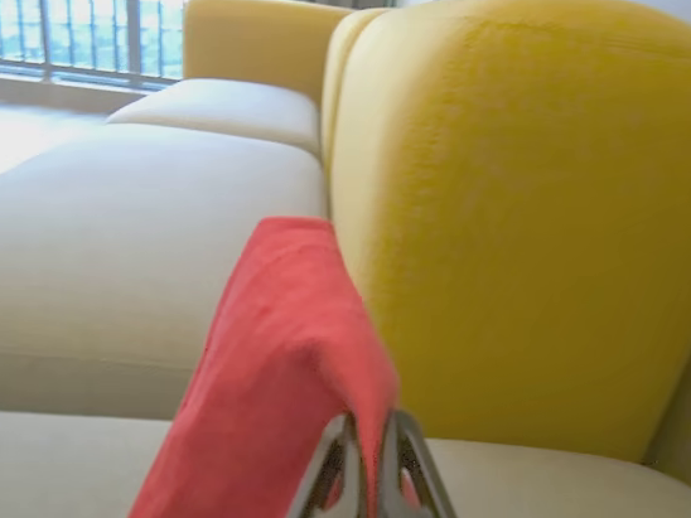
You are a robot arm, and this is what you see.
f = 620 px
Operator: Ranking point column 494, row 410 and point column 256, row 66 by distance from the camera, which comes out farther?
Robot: point column 256, row 66
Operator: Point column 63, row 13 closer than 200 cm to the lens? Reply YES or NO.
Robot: NO
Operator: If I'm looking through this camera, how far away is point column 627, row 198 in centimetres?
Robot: 47.5
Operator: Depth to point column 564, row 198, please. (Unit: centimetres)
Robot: 47.7
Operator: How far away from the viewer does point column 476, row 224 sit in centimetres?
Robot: 49.1
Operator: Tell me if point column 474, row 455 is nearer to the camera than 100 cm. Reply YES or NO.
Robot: YES
